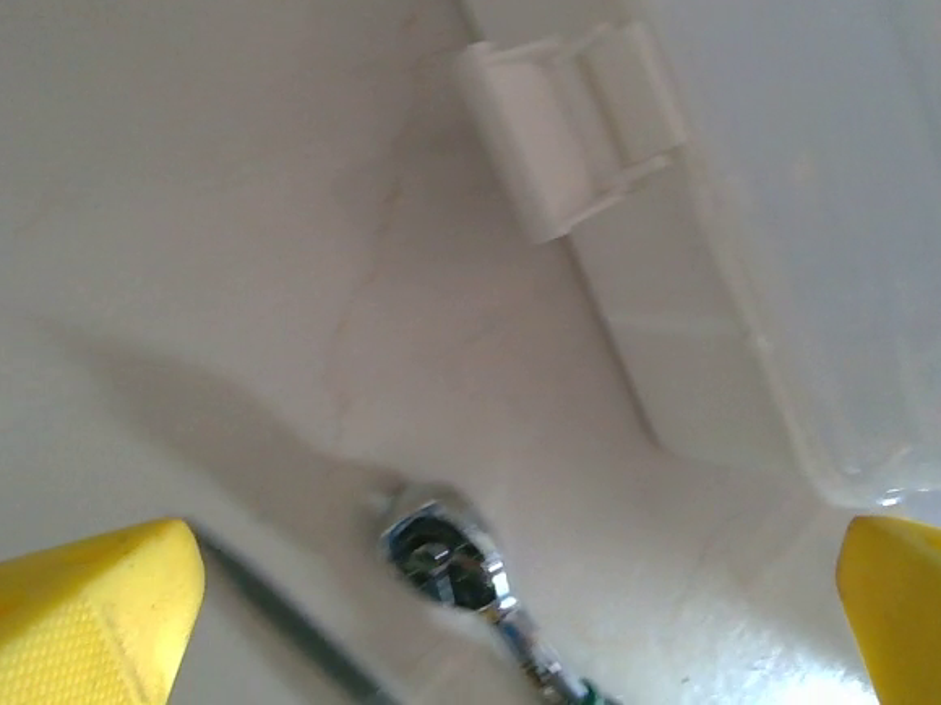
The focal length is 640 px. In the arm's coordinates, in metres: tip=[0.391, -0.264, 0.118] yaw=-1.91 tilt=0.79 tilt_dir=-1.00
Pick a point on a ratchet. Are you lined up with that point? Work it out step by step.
Ratchet: pixel (446, 559)
Going straight down, the gripper lands at: (332, 488)
Error right in the picture ≈ 0.027 m
Error up in the picture ≈ -0.019 m
Picture right, in the arm's axes = (cos(yaw), sin(yaw)) = (cos(-1.91), sin(-1.91)) = (-0.333, -0.943)
Picture up, in the arm's axes = (-sin(yaw), cos(yaw)) = (0.943, -0.333)
Move = error right × picture right + error up × picture up = 0.027 × (-0.333, -0.943) + (-0.019) × (0.943, -0.333) = (-0.027, -0.019) m
Goal = tip + move = (0.391, -0.264) + (-0.027, -0.019) = (0.364, -0.283) m
Distance to move = √((-0.027)² + (-0.019)²) = 0.033 m
Lined up (within 0.02 m)? 0.033 ≥ 0.02, so no
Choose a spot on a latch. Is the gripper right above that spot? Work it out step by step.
Latch: pixel (571, 130)
Going straight down, the gripper lands at: (332, 488)
Error right in the picture ≈ 0.045 m
Error up in the picture ≈ 0.093 m
Picture right, in the arm's axes = (cos(yaw), sin(yaw)) = (cos(-1.91), sin(-1.91)) = (-0.333, -0.943)
Picture up, in the arm's axes = (-sin(yaw), cos(yaw)) = (0.943, -0.333)
Move = error right × picture right + error up × picture up = 0.045 × (-0.333, -0.943) + 0.093 × (0.943, -0.333) = (0.073, -0.073) m
Goal = tip + move = (0.391, -0.264) + (0.073, -0.073) = (0.464, -0.337) m
Distance to move = √(0.073² + (-0.073)²) = 0.103 m
Lined up (within 0.02 m)? 0.103 ≥ 0.02, so no
